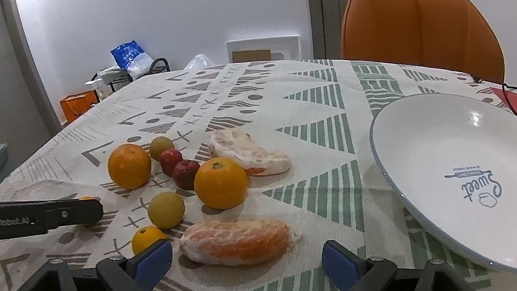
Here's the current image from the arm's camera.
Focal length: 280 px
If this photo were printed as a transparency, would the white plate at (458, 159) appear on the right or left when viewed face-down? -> left
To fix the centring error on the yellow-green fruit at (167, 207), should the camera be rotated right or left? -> left
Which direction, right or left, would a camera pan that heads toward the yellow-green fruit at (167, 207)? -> left
